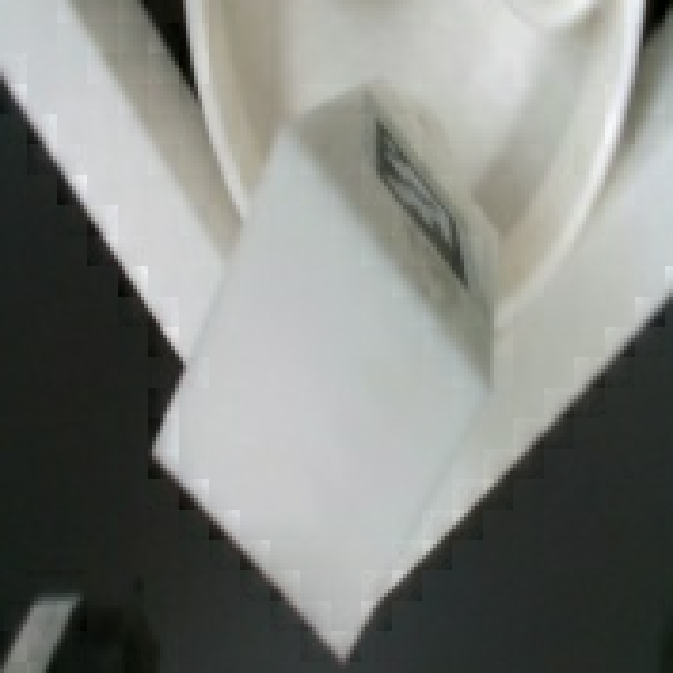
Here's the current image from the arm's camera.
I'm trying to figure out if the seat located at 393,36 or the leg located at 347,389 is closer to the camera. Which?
leg

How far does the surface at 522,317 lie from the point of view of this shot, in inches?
5.9

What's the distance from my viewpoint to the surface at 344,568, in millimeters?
92

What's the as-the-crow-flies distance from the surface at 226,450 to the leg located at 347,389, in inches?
0.7

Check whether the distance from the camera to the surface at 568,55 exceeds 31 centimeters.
no

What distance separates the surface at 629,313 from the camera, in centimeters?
14.7

